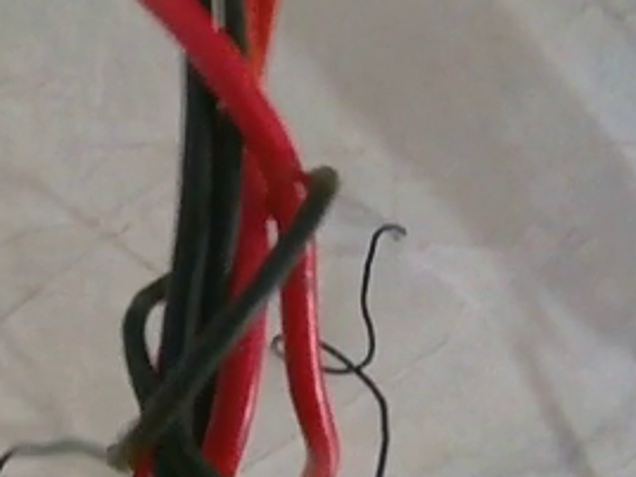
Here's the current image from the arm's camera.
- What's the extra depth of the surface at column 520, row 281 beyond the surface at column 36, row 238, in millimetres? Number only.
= 125
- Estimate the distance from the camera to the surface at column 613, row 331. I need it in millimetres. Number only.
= 386
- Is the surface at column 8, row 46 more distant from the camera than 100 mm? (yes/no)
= yes
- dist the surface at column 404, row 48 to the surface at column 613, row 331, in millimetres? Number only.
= 136
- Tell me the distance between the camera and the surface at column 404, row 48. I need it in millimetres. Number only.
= 358
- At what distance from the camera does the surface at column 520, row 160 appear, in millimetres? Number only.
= 383
